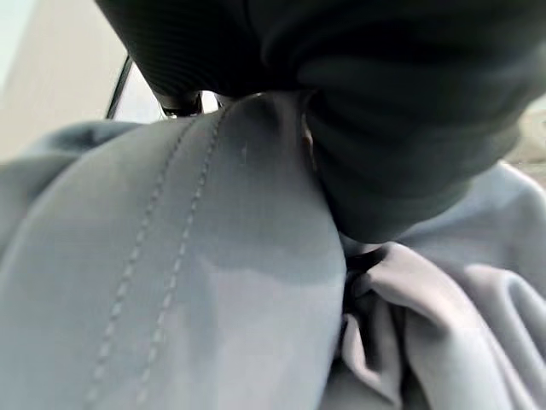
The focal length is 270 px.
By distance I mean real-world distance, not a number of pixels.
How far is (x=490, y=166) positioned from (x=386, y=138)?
3.1cm

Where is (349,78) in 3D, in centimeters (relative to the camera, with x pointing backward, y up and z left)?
(-5.5, 2.9, -1.4)

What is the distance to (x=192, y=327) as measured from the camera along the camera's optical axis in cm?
6.7

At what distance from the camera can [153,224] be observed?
7.3cm

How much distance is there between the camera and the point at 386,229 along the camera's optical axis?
8.1cm

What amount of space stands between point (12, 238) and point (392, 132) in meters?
0.10

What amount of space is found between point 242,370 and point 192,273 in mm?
28

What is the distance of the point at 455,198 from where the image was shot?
78 mm

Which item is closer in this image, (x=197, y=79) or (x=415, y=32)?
(x=415, y=32)

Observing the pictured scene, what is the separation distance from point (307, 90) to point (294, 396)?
0.09 meters

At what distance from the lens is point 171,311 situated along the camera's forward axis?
6.7 centimetres

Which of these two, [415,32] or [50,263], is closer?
[415,32]

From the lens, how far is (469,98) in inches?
1.96

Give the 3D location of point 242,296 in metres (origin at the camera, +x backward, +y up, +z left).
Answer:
(-0.072, -0.021, 0.010)

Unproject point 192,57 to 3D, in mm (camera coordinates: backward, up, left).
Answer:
(-74, 45, 24)

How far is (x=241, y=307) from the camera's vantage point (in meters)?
0.07

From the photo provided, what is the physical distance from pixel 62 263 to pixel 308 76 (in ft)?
0.24

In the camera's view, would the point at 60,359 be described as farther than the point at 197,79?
No

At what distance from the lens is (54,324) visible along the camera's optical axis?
61 mm

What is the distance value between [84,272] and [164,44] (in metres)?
0.06

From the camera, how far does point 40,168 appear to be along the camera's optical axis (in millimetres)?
74
